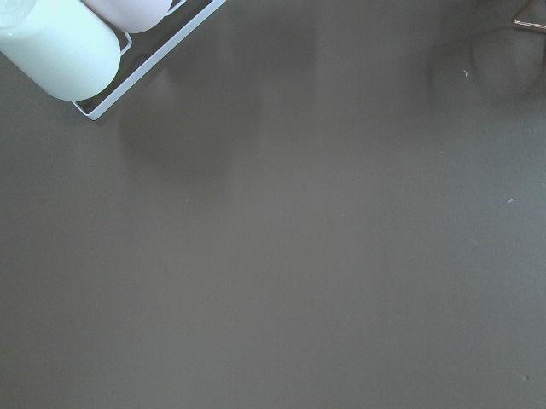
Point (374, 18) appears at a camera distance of 415 mm.
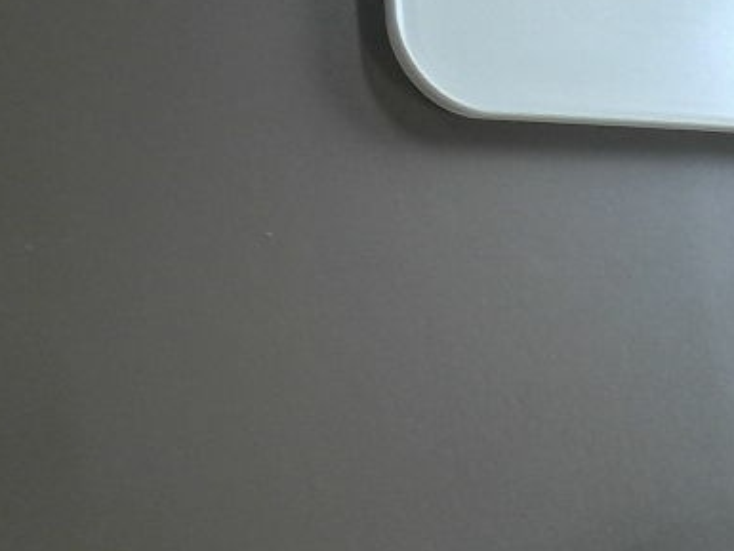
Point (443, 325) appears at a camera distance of 311 mm.
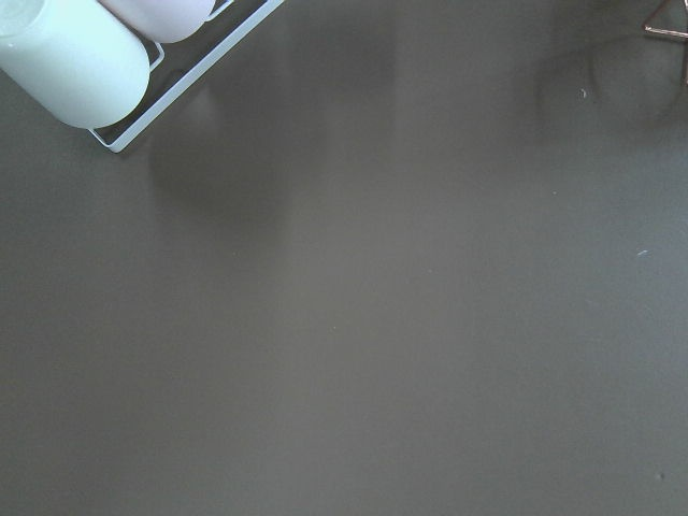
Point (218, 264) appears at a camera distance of 397 mm.
